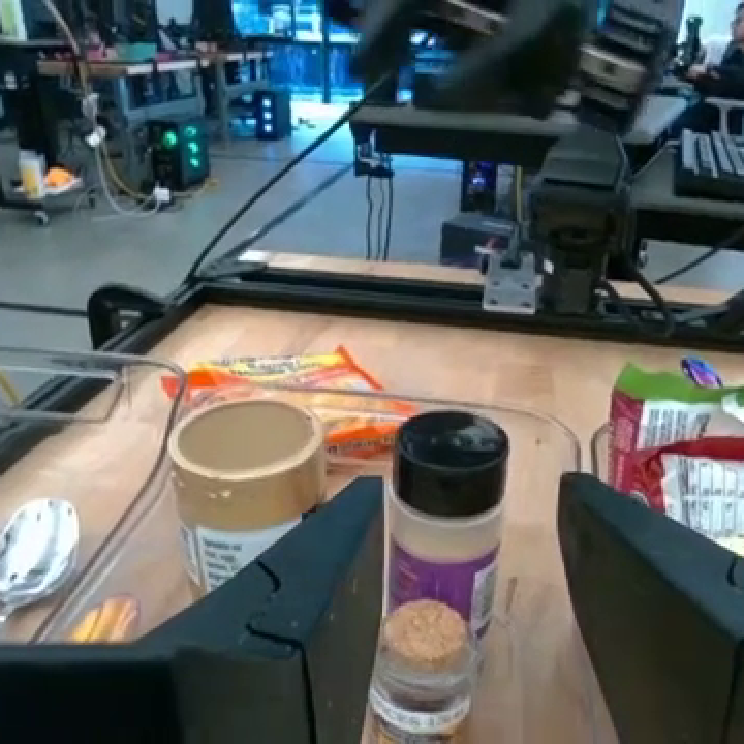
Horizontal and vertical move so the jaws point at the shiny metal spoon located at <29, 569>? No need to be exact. left by 0.19 m, then down by 0.14 m
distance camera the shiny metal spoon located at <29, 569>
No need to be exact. about 0.32 m
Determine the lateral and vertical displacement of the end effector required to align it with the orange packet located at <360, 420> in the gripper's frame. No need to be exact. left by 0.04 m, then down by 0.12 m
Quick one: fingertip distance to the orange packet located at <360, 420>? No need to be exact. about 0.32 m
